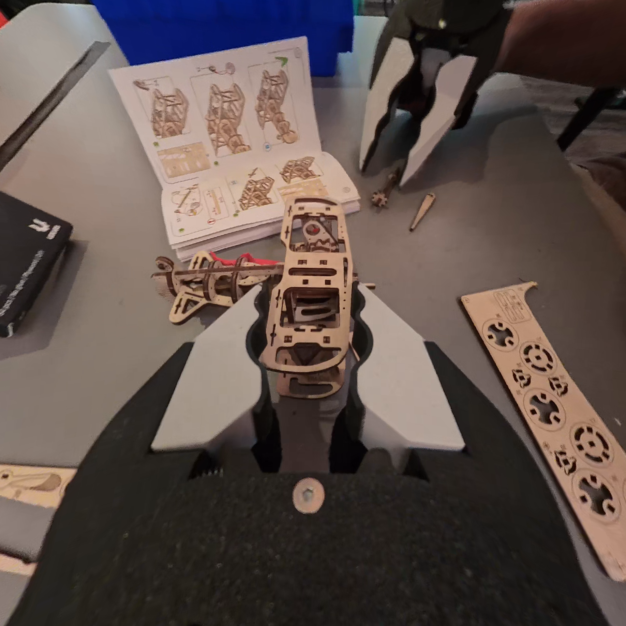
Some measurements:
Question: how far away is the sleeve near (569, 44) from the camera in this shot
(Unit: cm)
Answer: 25.4 centimeters.

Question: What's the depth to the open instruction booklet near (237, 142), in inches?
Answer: 9.9 inches.

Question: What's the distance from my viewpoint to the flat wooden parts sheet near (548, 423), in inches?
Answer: 6.4 inches.

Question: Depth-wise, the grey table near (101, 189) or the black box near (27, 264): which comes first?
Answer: The black box.

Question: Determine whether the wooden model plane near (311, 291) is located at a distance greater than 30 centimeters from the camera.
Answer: No.

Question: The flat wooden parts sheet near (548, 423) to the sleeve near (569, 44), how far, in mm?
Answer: 356 millimeters.

